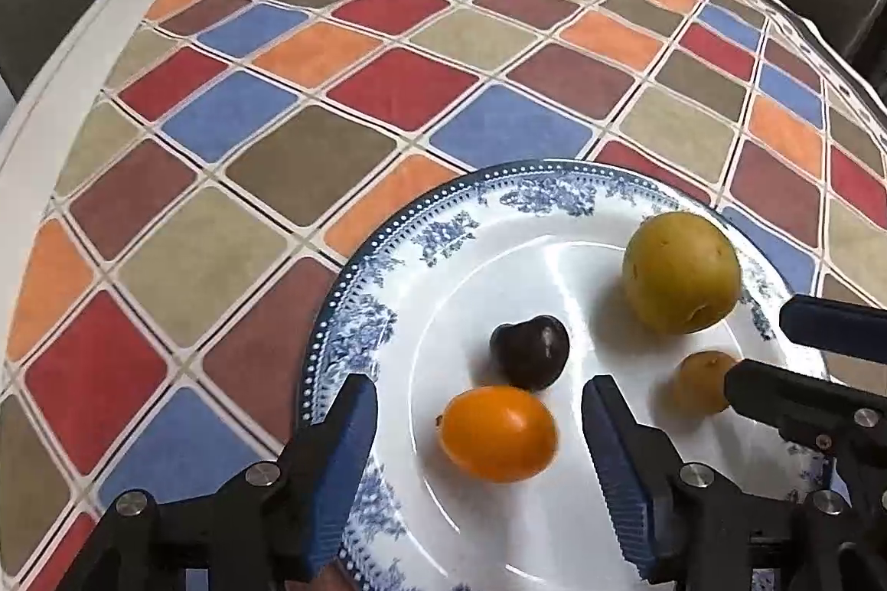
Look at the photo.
Kindly provide the distance between the plate at (516, 583) and the orange at (494, 432). No need to be exact. Spell it out.
five centimetres
The orange at (494, 432) less wide than 2 centimetres? Answer yes or no.
no
